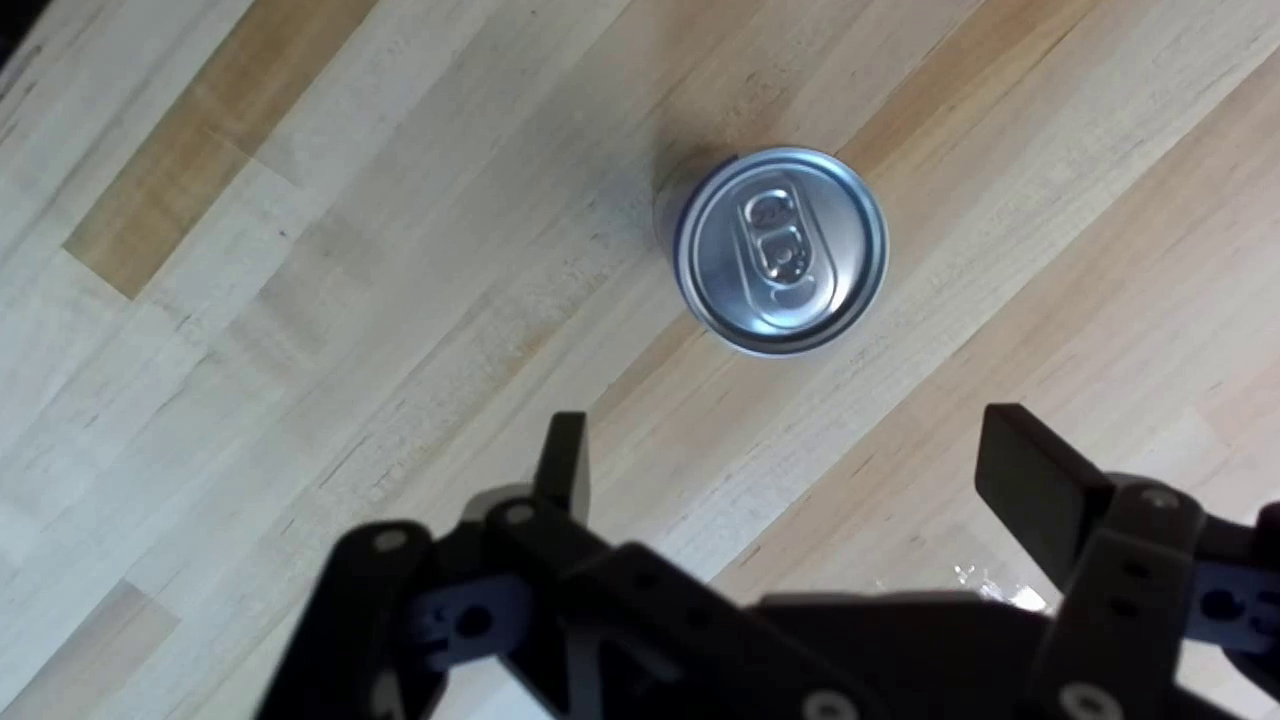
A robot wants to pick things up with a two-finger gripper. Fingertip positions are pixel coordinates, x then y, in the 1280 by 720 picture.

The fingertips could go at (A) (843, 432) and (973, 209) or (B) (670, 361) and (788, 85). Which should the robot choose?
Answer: B

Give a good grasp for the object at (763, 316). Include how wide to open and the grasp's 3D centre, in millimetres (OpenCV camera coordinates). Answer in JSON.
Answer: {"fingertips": [[695, 355], [827, 123]], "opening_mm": 74, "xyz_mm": [32, -31, 206]}

